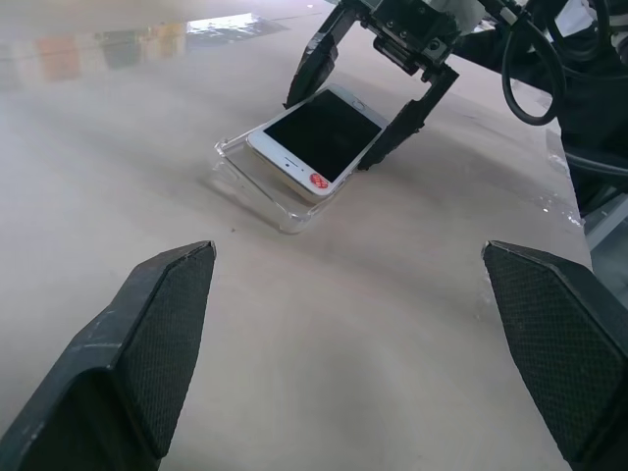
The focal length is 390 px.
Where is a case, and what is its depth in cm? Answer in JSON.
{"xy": [240, 176], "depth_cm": 20.3}
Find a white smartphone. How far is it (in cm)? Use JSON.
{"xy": [317, 141], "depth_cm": 22.8}
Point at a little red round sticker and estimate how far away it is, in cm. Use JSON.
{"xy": [315, 177], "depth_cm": 20.8}
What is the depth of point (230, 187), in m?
0.195
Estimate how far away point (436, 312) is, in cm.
16.8
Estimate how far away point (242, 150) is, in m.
0.216
